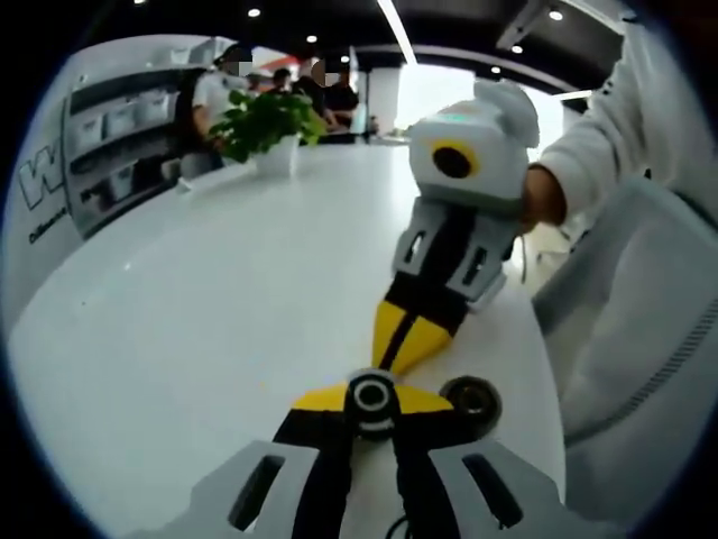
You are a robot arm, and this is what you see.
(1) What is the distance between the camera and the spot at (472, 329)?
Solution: 18.5 cm
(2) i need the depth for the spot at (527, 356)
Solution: 15.7 cm
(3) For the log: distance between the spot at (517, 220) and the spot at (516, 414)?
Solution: 13.0 cm
